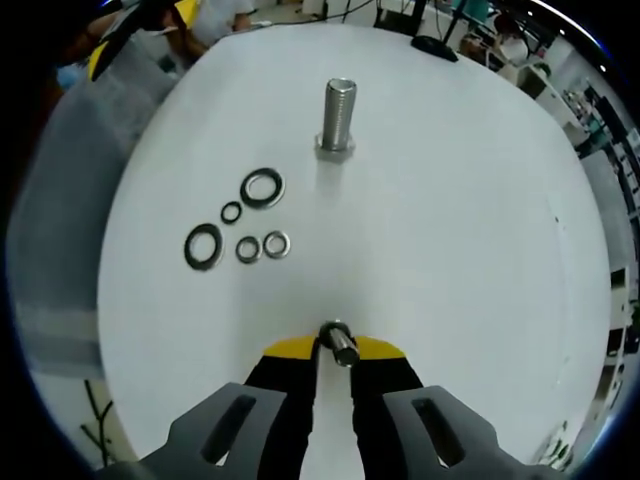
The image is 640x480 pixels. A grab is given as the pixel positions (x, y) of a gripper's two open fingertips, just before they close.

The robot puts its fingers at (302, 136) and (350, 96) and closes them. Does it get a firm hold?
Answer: Yes

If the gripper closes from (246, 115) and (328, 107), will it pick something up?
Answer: No

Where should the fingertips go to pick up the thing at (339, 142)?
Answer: [[308, 117], [366, 124]]

